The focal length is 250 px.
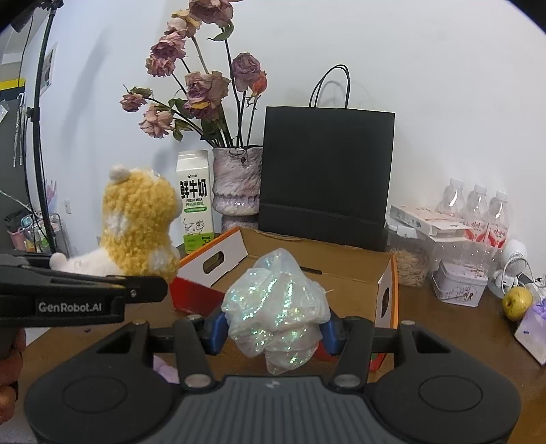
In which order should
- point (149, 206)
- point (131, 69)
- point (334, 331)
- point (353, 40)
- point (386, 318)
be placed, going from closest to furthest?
1. point (334, 331)
2. point (149, 206)
3. point (386, 318)
4. point (353, 40)
5. point (131, 69)

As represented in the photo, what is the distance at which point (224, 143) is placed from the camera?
0.51m

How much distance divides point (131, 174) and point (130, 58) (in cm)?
91.9

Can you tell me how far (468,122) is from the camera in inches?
14.75

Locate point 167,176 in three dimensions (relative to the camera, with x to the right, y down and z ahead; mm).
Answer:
(-345, -223, 745)

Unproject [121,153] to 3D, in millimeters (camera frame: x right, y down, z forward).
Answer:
(-587, -354, 799)

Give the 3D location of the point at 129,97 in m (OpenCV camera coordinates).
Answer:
(-0.345, -0.353, 0.452)

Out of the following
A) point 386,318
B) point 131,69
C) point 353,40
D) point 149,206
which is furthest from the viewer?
point 131,69

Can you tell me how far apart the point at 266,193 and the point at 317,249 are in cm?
15.4

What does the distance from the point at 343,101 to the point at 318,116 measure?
4.86 inches

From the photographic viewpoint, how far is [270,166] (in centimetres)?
48.9

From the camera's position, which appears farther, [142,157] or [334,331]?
[142,157]

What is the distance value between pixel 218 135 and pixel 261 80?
7.62 inches

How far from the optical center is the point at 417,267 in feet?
1.44

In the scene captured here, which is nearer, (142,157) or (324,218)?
(324,218)

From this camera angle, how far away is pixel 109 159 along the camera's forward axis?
0.84m

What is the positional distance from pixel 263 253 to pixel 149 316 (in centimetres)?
27.5

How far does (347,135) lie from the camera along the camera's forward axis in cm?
40.4

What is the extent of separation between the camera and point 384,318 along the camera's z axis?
1.042ft

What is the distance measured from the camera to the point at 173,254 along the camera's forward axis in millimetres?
185

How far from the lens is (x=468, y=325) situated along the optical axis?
1.103 ft

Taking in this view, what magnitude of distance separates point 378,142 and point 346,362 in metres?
0.41

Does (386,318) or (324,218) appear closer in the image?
(386,318)
